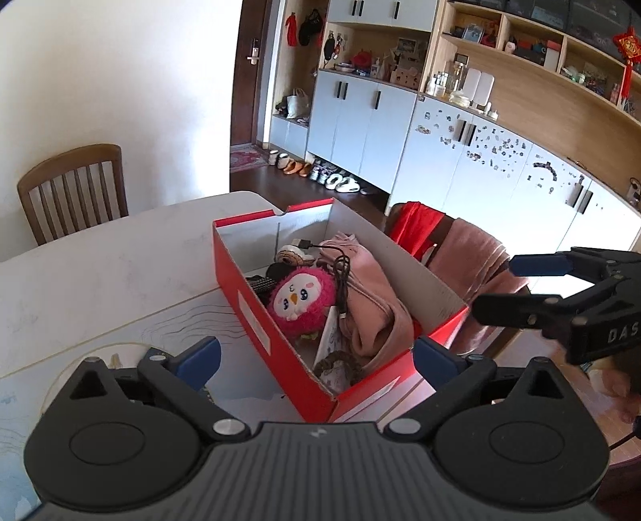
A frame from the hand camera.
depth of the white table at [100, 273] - 0.416m
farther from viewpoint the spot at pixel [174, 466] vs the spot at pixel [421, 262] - the spot at pixel [421, 262]
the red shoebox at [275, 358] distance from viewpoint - 0.305m
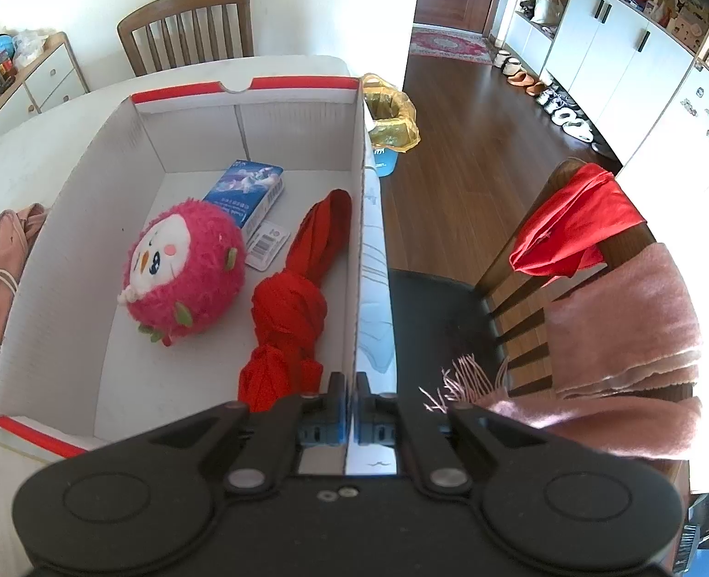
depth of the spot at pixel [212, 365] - 0.206m
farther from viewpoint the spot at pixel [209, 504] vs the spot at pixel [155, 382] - the spot at pixel [155, 382]
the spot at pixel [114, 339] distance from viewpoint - 0.207m
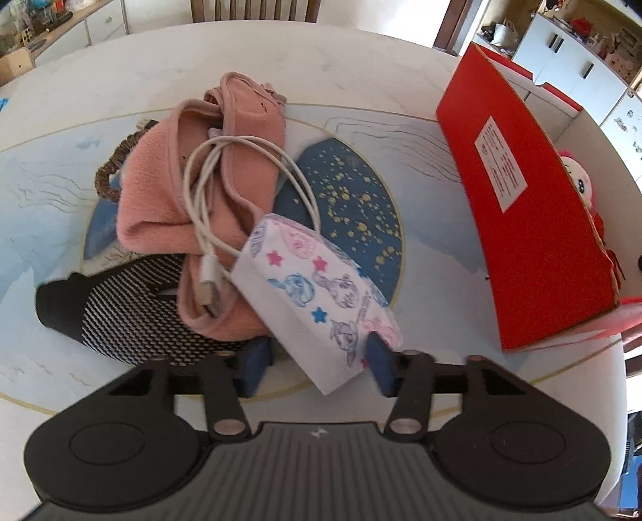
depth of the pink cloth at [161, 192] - 0.144m
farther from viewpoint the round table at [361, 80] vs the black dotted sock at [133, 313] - the round table
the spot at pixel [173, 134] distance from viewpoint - 0.152m
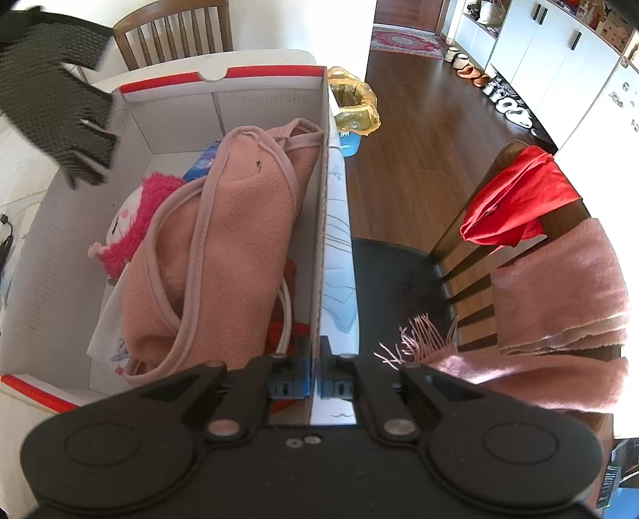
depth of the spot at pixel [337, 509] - 0.040m
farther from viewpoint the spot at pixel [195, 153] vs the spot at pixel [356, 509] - the spot at pixel [195, 153]
